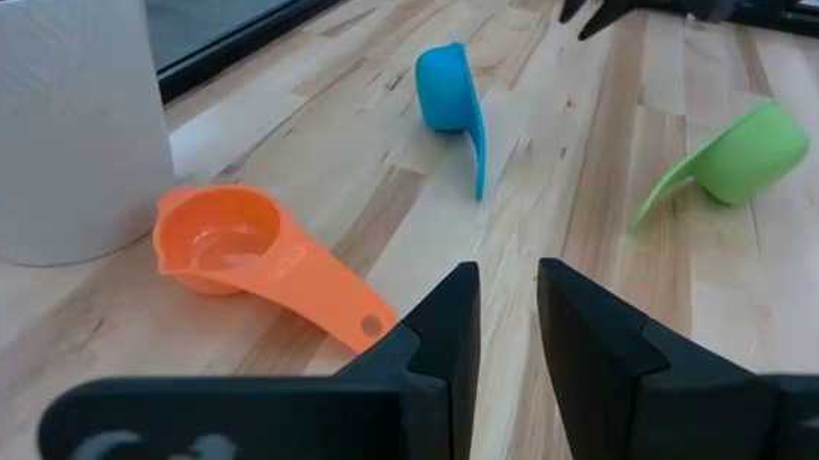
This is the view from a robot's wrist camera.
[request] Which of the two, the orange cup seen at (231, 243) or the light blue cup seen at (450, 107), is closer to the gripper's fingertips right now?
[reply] The orange cup
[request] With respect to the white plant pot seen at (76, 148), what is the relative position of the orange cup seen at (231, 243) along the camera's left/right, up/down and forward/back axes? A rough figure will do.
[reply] 5 centimeters to the right, 5 centimeters down and 4 centimeters forward
